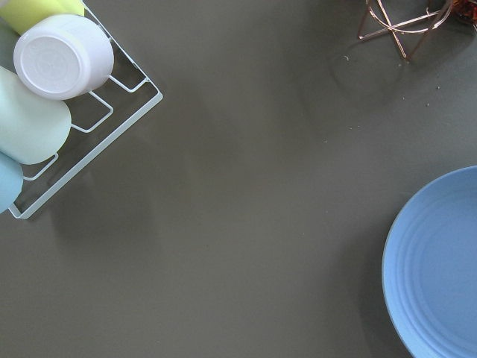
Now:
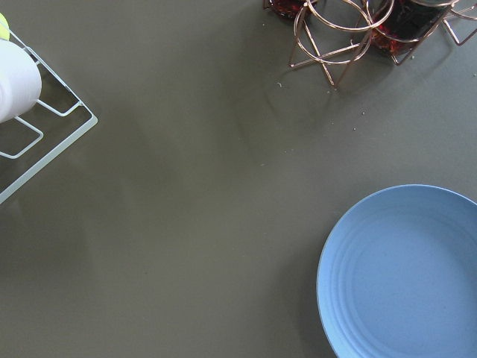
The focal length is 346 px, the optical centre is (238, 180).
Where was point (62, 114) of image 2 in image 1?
[131, 90]
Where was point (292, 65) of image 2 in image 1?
[361, 36]
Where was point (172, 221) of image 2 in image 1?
[233, 196]
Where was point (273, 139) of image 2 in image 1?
[338, 115]
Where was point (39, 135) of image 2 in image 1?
[110, 110]
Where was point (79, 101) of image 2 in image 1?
[146, 77]
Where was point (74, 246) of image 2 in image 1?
[140, 216]
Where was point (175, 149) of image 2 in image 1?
[237, 125]
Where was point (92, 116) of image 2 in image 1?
[158, 92]
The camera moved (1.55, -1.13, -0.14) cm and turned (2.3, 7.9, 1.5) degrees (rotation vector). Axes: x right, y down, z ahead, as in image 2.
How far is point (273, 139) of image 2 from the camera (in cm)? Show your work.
In image 1: (338, 115)
Lens distortion: small
With the camera's turn undone = (338, 115) rotated by (-2.3, -7.9, -1.5) degrees = (286, 129)
Parallax in x = 286 - 273 = 13 px
Pixels from centre = 286 - 238 = 48 px
Depth = (focal length * move right - pixels from centre * move ahead) / parallax = (346 * 1.55 - 48 * (-0.14)) / 13 = (536.3 - (-6.72)) / 13 = 543.02 / 13 = 41.8 cm
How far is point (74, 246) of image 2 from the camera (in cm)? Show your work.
In image 1: (140, 216)
Lens distortion: small
With the camera's turn undone = (140, 216) rotated by (-2.3, -7.9, -1.5) degrees = (87, 236)
Parallax in x = 87 - 74 = 13 px
Pixels from centre = 87 - 238 = -151 px
Depth = (focal length * move right - pixels from centre * move ahead) / parallax = (346 * 1.55 - (-151) * (-0.14)) / 13 = (536.3 - 21.14) / 13 = 515.16 / 13 = 39.6 cm
